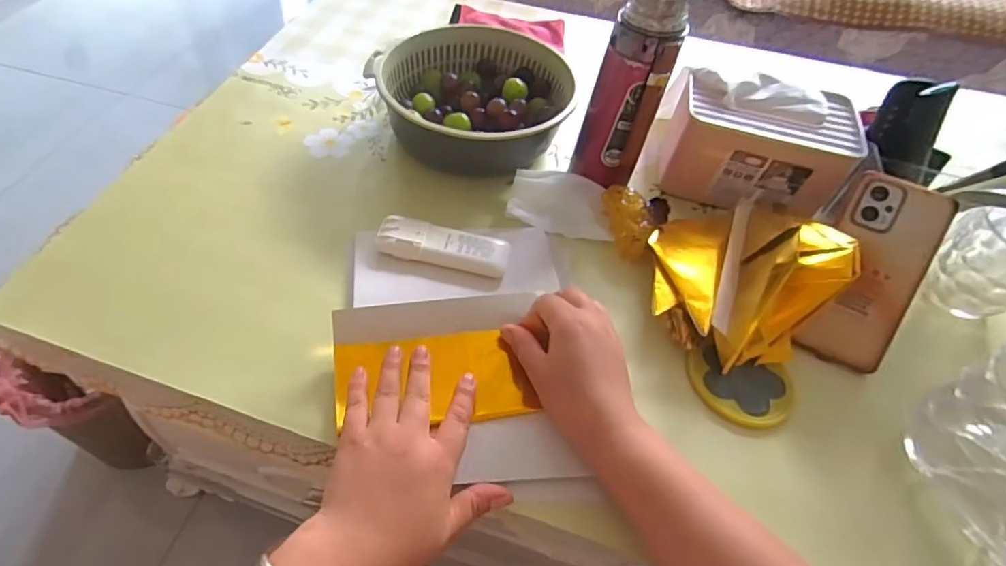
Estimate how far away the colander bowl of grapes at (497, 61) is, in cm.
64.3
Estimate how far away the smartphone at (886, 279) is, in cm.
46.6
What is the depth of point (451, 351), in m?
0.443
